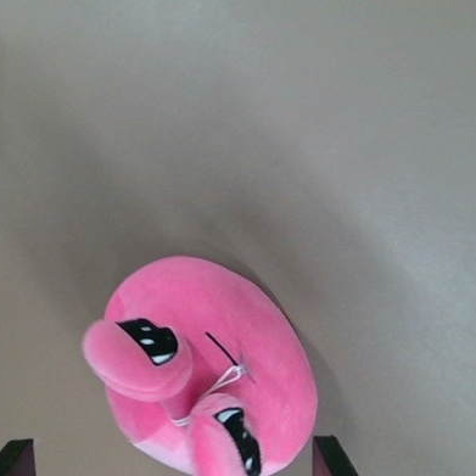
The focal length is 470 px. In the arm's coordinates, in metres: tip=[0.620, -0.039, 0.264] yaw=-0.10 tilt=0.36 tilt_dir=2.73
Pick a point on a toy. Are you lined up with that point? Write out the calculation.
Toy: at (210, 364)
Going straight down, the gripper lands at: (267, 358)
Gap right in the picture ≈ -0.030 m
Gap up in the picture ≈ 0.001 m
Picture right, in the arm's axes = (cos(yaw), sin(yaw)) = (cos(-0.10), sin(-0.10)) = (0.995, -0.100)
Picture up, in the arm's axes = (-sin(yaw), cos(yaw)) = (0.100, 0.995)
Move = gap right · picture right + gap up · picture up = -0.030 · (0.995, -0.100) + 0.001 · (0.100, 0.995) = (-0.030, 0.004) m
New position = tip + move = (0.620, -0.039) + (-0.030, 0.004) = (0.590, -0.035) m
Length of the move = √((-0.030)² + 0.004²) = 0.030 m
Lined up (within 0.02 m)? 0.030 ≥ 0.02, so no
